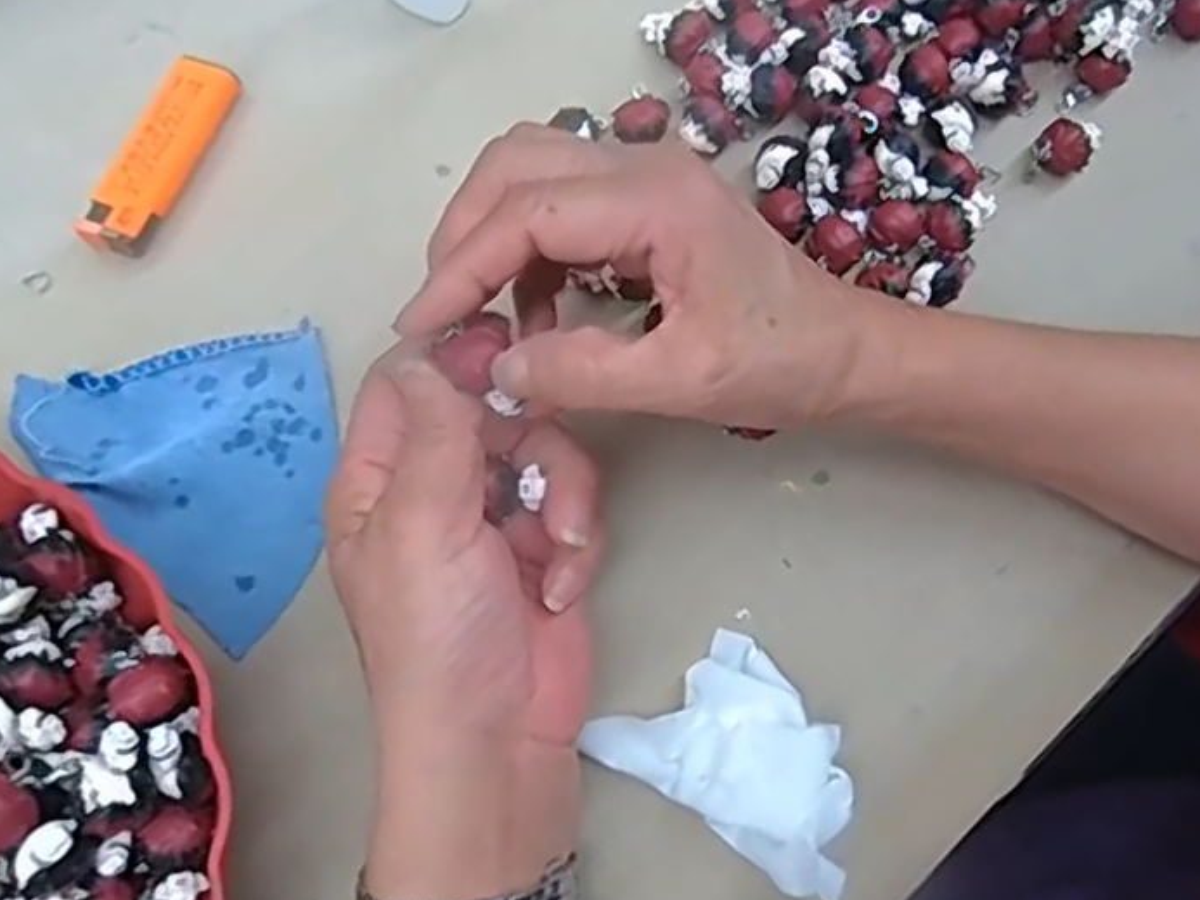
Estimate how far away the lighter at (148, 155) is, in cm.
37.0
